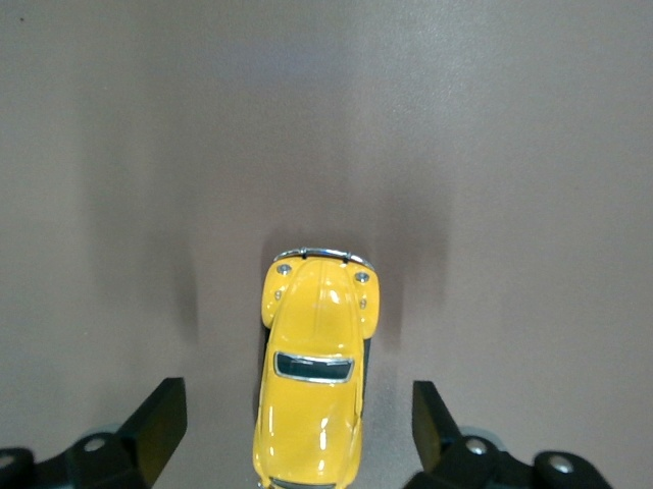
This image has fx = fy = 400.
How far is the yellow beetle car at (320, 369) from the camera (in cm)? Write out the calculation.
Physical span ≈ 3.9 cm
Edge pixels: (264, 366), (364, 372)
Apparent span = √((364 − 264)² + (372 − 366)²) = 100 px
Depth = focal length × physical span / apparent span = 400 × 3.9 / 100 = 15.6 cm
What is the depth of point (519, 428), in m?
0.179
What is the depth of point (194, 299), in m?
0.174
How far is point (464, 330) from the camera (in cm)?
17.4
